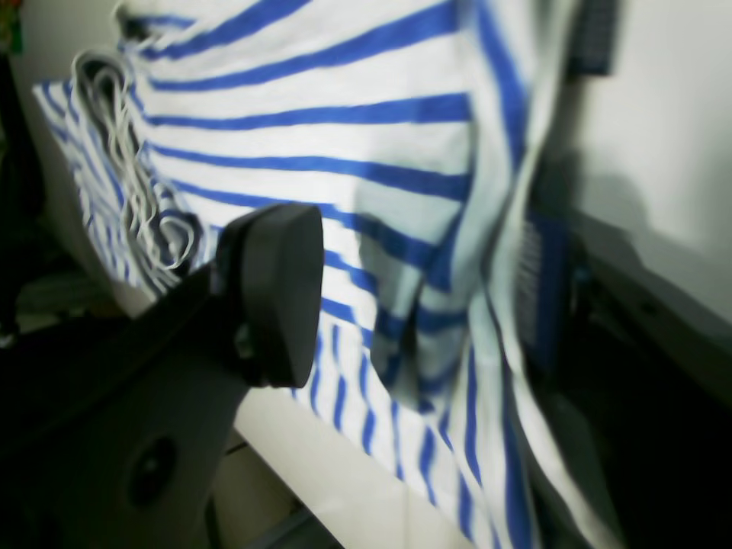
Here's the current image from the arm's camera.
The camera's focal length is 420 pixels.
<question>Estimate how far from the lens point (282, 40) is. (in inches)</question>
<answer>6.2 in.</answer>
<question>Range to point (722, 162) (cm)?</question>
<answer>7.1 cm.</answer>
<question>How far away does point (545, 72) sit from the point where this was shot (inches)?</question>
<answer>3.5 in.</answer>
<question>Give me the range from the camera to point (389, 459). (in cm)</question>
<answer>18.6 cm.</answer>
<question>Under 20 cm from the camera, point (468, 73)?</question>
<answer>Yes.</answer>
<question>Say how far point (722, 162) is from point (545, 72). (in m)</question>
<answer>0.040 m.</answer>
